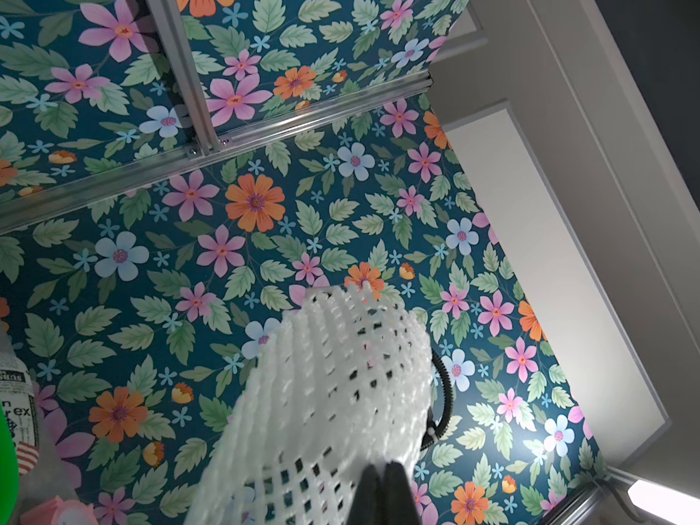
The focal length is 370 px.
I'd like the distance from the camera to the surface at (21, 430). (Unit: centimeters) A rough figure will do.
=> 51 centimeters.
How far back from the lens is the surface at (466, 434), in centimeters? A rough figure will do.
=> 80 centimeters.
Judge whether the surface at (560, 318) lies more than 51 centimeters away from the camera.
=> Yes.
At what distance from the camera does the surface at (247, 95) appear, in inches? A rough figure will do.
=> 27 inches.
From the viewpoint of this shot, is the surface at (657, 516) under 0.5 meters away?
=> No.
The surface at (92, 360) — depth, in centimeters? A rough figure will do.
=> 69 centimeters.
